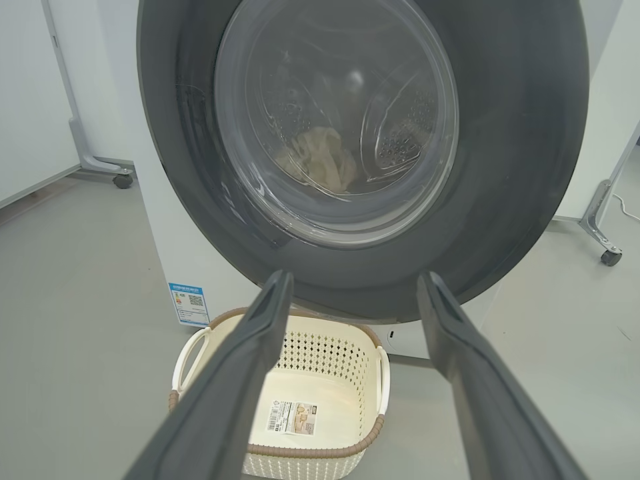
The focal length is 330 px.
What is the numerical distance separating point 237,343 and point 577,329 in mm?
944

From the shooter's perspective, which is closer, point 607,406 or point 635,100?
point 607,406

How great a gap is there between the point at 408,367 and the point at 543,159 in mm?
516

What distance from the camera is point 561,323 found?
0.746m

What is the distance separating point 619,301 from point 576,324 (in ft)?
0.704

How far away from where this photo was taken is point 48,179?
3.761ft

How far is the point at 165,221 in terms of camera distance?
1.770ft

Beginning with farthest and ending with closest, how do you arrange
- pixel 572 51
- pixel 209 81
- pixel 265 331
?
pixel 209 81 → pixel 572 51 → pixel 265 331

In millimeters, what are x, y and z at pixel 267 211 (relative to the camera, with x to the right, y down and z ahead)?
(-74, -40, 475)

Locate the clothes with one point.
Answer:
(319, 160)

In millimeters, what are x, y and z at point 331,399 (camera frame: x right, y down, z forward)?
(21, 283, 582)

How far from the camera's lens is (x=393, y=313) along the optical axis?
38.6 cm

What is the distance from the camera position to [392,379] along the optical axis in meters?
0.620

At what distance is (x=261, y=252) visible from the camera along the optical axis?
1.560ft

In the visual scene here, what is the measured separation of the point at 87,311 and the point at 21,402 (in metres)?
0.211

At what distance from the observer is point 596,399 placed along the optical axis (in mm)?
580

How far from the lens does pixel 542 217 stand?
0.837 ft

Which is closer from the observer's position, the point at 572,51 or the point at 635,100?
the point at 572,51
